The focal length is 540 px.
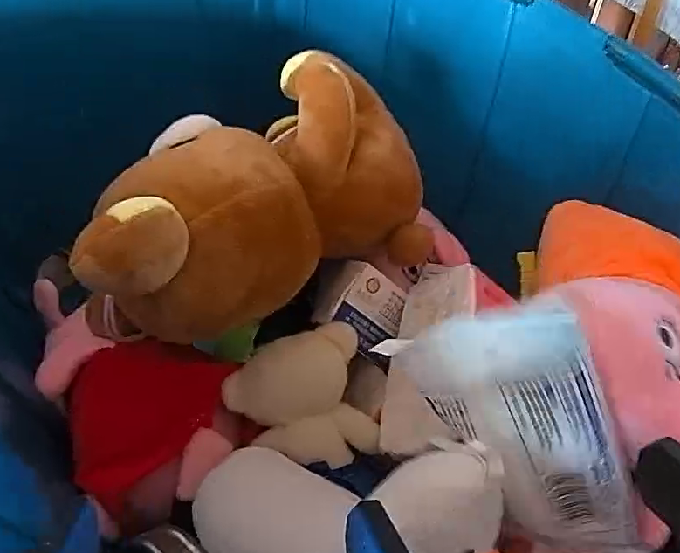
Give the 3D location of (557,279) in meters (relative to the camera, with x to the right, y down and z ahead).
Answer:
(0.110, -0.002, 0.254)

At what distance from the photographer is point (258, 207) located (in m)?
0.212

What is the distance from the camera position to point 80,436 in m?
0.225

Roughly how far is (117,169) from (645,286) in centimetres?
42.1

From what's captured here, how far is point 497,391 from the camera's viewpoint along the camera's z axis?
162mm

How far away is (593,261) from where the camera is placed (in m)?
0.241

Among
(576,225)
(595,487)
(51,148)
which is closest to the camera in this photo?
(595,487)

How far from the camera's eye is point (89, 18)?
34.9 cm

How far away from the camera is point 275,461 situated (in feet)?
0.653

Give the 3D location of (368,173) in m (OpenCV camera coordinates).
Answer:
(0.015, -0.049, 0.254)

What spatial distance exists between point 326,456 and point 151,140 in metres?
0.347

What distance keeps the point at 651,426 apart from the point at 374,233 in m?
0.161

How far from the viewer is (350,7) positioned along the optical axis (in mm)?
406

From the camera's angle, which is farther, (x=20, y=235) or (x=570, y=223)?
(x=20, y=235)

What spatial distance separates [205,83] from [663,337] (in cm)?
42.4

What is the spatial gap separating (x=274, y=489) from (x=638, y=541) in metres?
0.141

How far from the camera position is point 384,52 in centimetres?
40.7

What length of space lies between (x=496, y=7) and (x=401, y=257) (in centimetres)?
18.8

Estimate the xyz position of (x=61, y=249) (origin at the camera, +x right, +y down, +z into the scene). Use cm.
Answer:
(-25.3, -3.2, 44.7)

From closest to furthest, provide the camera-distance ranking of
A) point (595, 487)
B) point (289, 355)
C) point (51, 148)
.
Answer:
point (595, 487)
point (289, 355)
point (51, 148)

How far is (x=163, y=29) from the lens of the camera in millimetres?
399

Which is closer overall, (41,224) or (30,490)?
(30,490)

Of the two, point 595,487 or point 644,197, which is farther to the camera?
point 644,197
